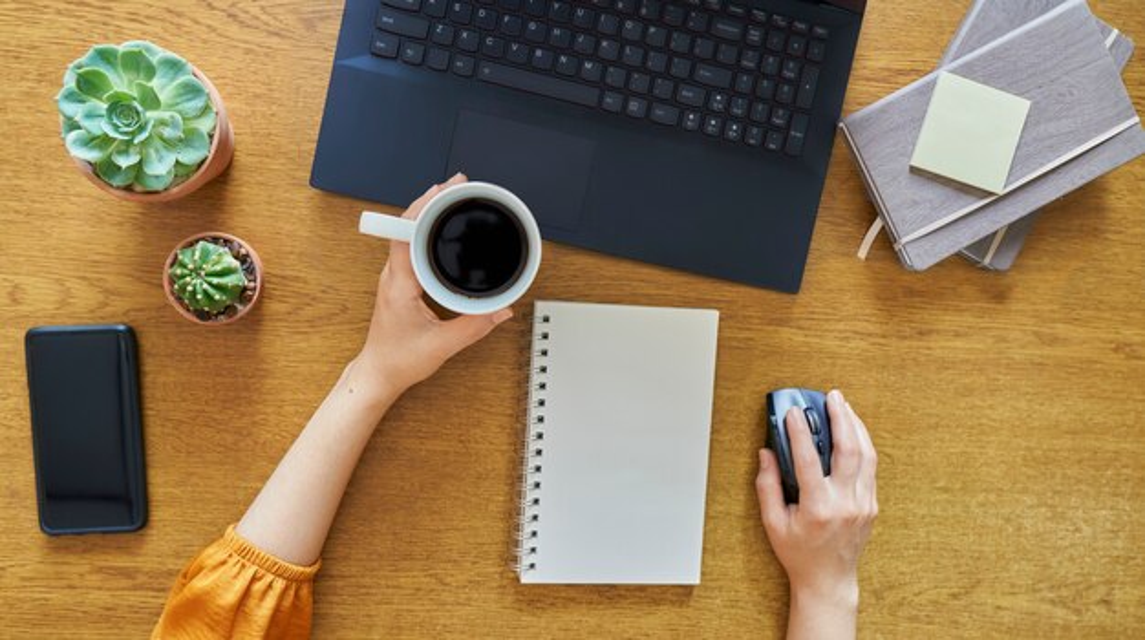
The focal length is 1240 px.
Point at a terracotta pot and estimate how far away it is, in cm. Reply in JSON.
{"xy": [196, 178], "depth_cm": 86.3}
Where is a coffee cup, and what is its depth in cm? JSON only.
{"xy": [469, 245], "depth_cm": 82.1}
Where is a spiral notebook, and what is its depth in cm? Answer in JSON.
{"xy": [619, 445], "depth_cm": 93.9}
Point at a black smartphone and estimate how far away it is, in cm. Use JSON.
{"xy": [86, 428], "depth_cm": 89.6}
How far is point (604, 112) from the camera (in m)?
0.912
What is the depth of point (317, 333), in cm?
92.5
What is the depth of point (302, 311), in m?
0.925
